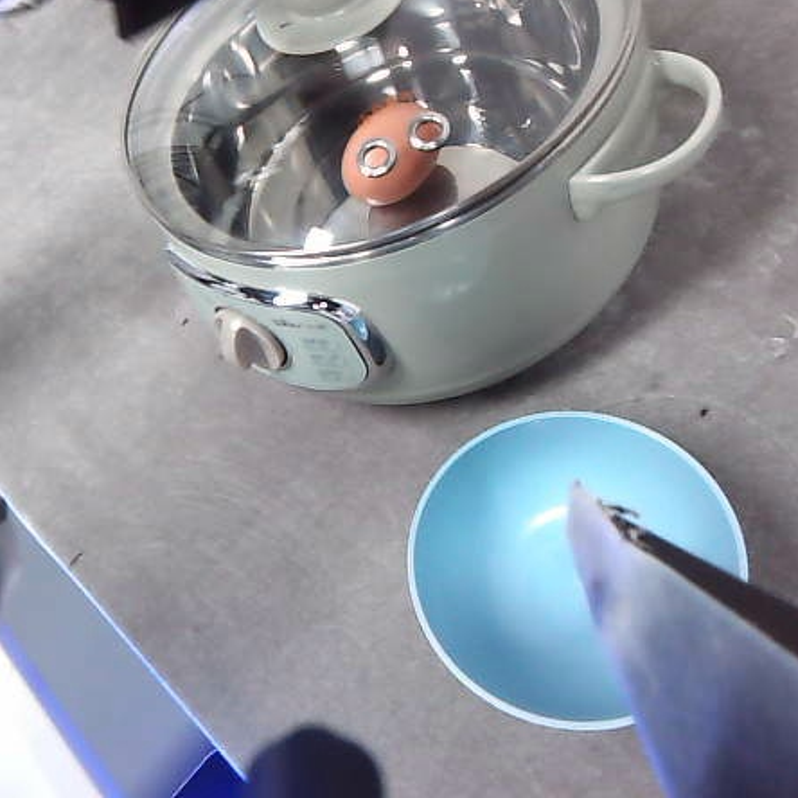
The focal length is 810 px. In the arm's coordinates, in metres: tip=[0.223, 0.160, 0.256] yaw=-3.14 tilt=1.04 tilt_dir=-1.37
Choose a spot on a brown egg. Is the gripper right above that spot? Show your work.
Brown egg: at (383, 168)
Spot straight below the gripper: (489, 785)
Offset right in the picture ≈ 0.002 m
Offset up in the picture ≈ 0.204 m
Picture right, in the arm's axes = (cos(yaw), sin(yaw)) = (cos(-3.14), sin(-3.14)) = (-1.000, -0.002)
Picture up, in the arm's axes = (-sin(yaw), cos(yaw)) = (0.002, -1.000)
Move = offset right * picture right + offset up * picture up = 0.002 * (-1.000, -0.002) + 0.204 * (0.002, -1.000) = (-0.002, -0.204) m
New position = tip + move = (0.223, 0.160) + (-0.002, -0.204) = (0.221, -0.044) m
Distance to move = sqrt((-0.002)^2 + (-0.204)^2) = 0.204 m
Lined up (within 0.02 m)? 0.204 >= 0.02, so no
